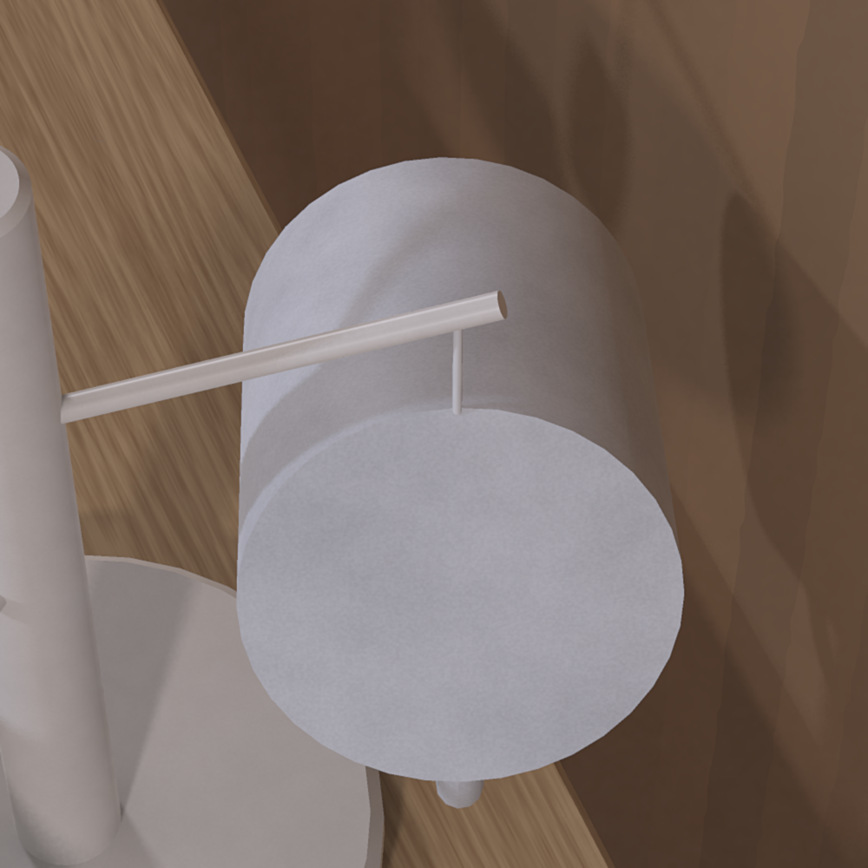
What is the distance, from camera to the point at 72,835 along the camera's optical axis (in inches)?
33.57

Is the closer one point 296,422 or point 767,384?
point 296,422

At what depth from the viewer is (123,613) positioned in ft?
2.951

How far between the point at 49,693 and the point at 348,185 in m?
0.124

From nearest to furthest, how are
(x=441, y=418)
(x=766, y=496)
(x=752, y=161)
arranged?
(x=441, y=418) < (x=752, y=161) < (x=766, y=496)

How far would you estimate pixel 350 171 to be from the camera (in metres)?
1.197

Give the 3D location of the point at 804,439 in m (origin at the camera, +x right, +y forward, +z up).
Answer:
(0.083, 0.875, -0.001)

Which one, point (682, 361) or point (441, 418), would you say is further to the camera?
point (682, 361)

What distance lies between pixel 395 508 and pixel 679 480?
9.51 inches

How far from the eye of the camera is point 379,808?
0.874m

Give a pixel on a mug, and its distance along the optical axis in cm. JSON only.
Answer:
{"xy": [438, 520], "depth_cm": 74.9}

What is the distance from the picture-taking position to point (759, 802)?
1013mm

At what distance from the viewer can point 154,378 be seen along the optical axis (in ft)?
2.382

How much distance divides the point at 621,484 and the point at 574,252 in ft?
0.255

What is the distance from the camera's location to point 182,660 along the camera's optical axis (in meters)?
0.893

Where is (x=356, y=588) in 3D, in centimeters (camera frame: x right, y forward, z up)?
(-1.5, 75.7, -3.0)

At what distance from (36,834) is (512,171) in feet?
0.587

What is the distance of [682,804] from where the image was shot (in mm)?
1086
